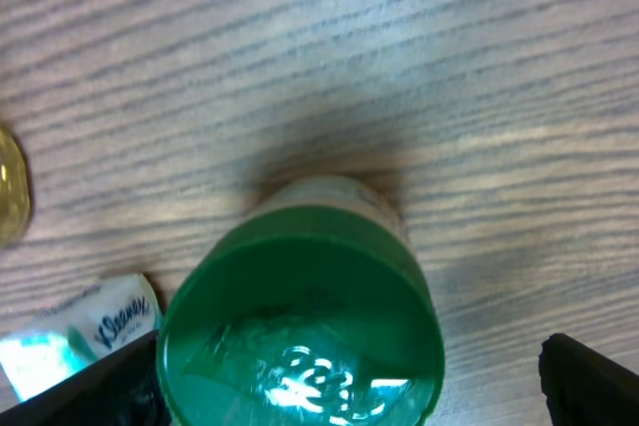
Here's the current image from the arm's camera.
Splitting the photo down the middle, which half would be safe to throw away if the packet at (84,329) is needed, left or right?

Right

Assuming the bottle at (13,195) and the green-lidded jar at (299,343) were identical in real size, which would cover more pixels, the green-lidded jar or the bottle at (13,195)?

The green-lidded jar

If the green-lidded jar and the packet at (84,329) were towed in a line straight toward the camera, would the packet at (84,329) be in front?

No

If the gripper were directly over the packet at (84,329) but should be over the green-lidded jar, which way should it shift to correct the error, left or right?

Right

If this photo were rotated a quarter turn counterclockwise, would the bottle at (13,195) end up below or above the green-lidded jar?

Below

